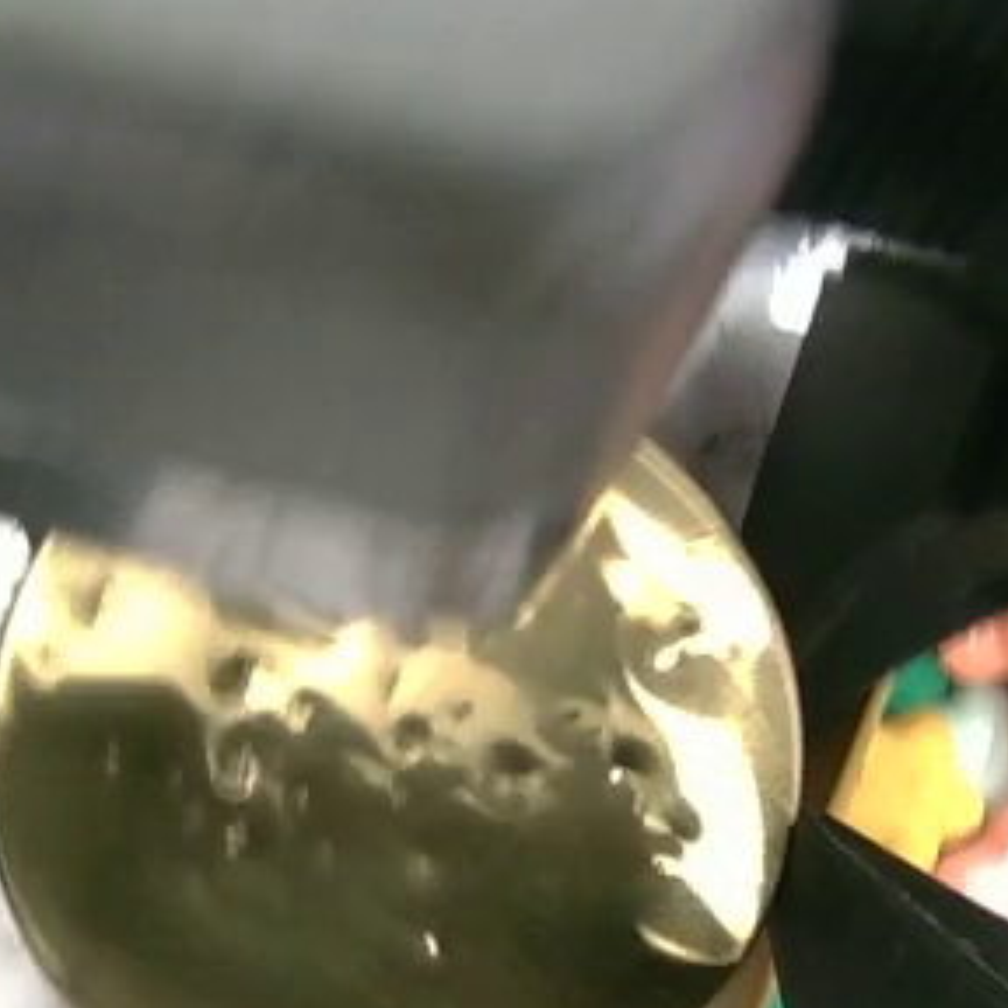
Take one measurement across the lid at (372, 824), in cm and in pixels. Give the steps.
Physical size ≈ 7.9 cm
Endpoints: (6, 882), (794, 758)
Size in the image = √((794 - 6)² + (882 - 758)²) = 798 px
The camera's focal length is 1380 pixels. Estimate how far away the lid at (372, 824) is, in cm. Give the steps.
Distance = focal length · physical size / size in the image = 1380 · 7.9 / 798 = 13.7 cm
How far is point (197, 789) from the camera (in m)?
0.135
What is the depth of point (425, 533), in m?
0.036
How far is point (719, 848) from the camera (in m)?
0.136
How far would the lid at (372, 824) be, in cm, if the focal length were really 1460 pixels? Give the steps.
Distance = focal length · physical size / size in the image = 1460 · 7.9 / 798 = 14.5 cm
